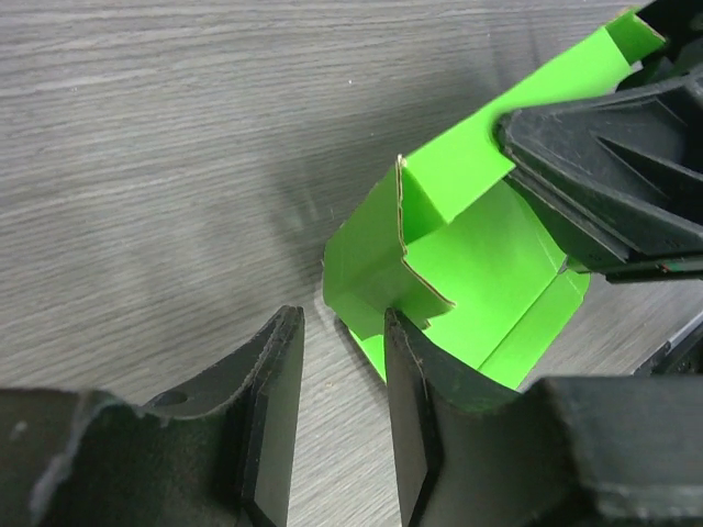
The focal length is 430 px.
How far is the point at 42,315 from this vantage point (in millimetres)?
139

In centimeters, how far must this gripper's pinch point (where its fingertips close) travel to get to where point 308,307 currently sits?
4.5

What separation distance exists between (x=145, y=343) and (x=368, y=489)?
0.422 ft

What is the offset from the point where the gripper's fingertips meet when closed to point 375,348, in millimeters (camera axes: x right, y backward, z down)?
(14, -54, 21)

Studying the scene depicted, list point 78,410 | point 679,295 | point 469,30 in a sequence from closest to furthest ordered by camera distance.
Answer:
point 78,410 < point 469,30 < point 679,295

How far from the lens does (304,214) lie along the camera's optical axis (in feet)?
0.62

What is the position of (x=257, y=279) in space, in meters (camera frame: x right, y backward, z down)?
(-0.039, -0.178, 0.006)

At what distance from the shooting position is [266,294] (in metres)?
0.18

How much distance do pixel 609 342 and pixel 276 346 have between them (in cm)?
31.4

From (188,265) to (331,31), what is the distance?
0.402 feet

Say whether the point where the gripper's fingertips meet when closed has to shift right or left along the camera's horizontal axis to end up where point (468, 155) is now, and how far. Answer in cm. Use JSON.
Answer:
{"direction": "right", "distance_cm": 4.0}

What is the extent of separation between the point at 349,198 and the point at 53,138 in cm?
11.5

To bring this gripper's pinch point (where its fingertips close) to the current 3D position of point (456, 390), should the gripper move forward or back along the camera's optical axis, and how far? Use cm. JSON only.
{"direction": "back", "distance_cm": 7.2}

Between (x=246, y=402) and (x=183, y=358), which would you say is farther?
(x=183, y=358)

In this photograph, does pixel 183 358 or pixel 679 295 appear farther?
pixel 679 295

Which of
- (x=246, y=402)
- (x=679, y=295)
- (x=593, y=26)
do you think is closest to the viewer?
(x=246, y=402)

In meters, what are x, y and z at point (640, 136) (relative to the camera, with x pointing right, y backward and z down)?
(0.104, -0.154, -0.047)

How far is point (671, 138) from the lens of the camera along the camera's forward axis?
0.16 meters

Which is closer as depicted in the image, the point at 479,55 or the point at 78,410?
the point at 78,410

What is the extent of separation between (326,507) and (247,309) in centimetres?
10.2

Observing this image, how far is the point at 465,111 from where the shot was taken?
24.1cm

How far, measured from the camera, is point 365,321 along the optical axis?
0.17m

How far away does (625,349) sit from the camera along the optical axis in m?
0.34

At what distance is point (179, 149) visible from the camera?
16.1 cm

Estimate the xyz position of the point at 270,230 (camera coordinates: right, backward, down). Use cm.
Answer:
(-3.4, -18.1, -1.5)

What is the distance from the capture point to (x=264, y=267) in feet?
0.59

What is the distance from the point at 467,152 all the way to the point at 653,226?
2.64 inches
